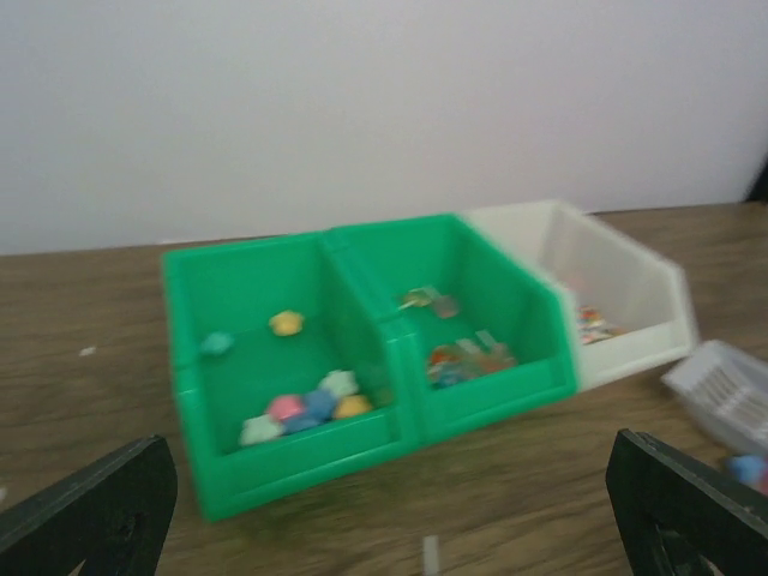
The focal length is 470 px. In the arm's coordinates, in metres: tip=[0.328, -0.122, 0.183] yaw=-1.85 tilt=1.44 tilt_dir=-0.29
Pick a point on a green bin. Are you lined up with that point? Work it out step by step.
Green bin: at (231, 287)
Spot straight below the gripper: below the picture
Gap right in the picture ≈ -0.112 m
Gap up in the picture ≈ 0.242 m
Picture right, in the arm's axes = (cos(yaw), sin(yaw)) = (cos(-1.85), sin(-1.85)) = (-0.276, -0.961)
Picture up, in the arm's axes = (-sin(yaw), cos(yaw)) = (0.961, -0.276)
Move = gap right * picture right + gap up * picture up = -0.112 * (-0.276, -0.961) + 0.242 * (0.961, -0.276) = (0.263, 0.041) m
Goal = tip + move = (0.328, -0.122) + (0.263, 0.041) = (0.591, -0.081) m
Distance to move = sqrt(0.263^2 + 0.041^2) = 0.266 m
Lined up (within 0.02 m)? 0.266 >= 0.02, so no
